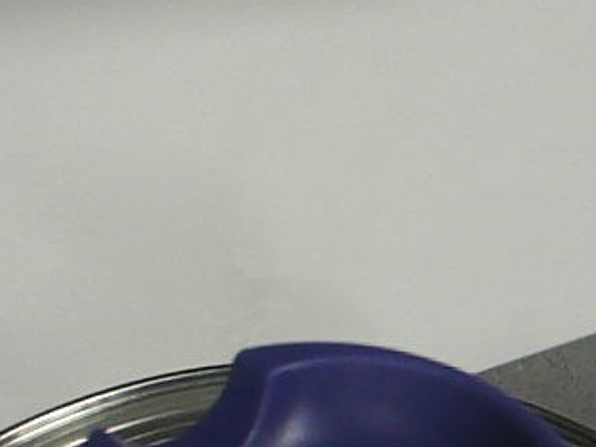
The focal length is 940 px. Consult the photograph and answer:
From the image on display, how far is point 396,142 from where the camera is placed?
0.46m

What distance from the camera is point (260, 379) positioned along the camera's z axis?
0.380ft

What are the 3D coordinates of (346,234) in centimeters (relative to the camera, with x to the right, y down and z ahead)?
(2.4, 0.5, 46.1)

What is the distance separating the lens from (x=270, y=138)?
42.2cm

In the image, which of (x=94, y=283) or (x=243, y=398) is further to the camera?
(x=94, y=283)

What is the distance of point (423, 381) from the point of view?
0.12m

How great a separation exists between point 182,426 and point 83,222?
21.0cm

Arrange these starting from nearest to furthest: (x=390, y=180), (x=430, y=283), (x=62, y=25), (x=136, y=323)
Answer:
(x=62, y=25) → (x=136, y=323) → (x=390, y=180) → (x=430, y=283)

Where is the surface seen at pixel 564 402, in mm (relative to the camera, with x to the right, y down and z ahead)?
(147, 98, 513)

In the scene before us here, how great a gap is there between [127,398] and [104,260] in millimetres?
208

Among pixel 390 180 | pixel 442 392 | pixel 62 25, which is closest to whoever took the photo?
pixel 442 392

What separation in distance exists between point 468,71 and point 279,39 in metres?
0.11

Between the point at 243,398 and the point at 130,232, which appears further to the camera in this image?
the point at 130,232

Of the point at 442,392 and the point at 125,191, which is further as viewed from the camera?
the point at 125,191

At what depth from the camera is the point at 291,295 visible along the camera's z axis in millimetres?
458

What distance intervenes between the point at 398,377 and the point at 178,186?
0.30m

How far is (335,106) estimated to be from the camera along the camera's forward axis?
1.419 feet

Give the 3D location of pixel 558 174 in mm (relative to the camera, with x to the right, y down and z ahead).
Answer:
(144, -27, 517)

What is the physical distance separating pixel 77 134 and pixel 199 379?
197mm

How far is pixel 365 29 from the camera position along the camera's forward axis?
1.399 ft

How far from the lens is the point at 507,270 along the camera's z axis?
52.5 centimetres

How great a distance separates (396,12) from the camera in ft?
1.41

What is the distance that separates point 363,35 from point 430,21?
0.04m
